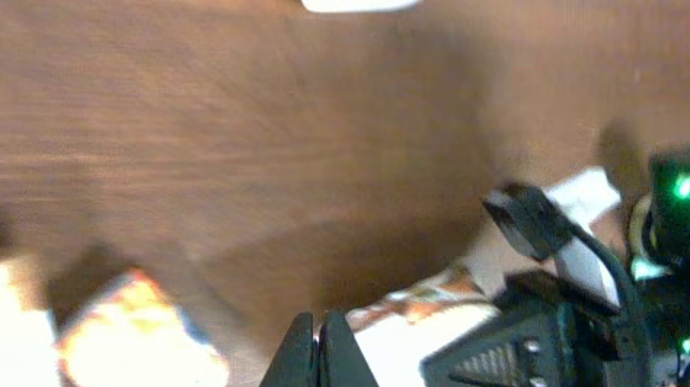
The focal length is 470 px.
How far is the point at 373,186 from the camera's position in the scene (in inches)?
12.55

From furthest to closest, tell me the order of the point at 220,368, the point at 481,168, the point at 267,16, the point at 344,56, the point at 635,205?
the point at 635,205 > the point at 481,168 > the point at 344,56 > the point at 267,16 > the point at 220,368

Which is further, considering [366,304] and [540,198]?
[366,304]

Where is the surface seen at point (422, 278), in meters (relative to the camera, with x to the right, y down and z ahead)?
(0.054, 0.060, 0.339)

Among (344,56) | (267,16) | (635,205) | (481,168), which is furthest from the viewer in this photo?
(635,205)

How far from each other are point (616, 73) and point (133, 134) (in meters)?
0.424

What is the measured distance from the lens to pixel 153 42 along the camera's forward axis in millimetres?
250

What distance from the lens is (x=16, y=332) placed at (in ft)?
0.624

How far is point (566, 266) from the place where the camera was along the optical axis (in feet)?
0.880

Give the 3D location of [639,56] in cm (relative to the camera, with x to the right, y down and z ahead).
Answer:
(28.5, -13.4, 46.2)

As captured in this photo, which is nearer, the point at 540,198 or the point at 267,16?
the point at 540,198

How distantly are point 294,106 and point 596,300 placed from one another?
0.655ft

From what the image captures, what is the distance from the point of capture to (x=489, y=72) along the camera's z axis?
1.206ft

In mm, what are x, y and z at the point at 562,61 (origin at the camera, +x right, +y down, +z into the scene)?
(187, -113, 408)

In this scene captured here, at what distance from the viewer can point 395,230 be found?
1.075ft

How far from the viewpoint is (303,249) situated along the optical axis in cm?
29.5

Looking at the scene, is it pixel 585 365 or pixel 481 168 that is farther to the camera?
pixel 481 168

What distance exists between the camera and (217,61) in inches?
10.51

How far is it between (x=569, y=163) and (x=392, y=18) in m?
0.207

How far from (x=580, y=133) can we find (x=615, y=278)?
20.9 cm

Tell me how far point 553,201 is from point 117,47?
0.248 m

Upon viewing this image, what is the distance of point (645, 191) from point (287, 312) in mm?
377

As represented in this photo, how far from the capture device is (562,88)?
0.408m
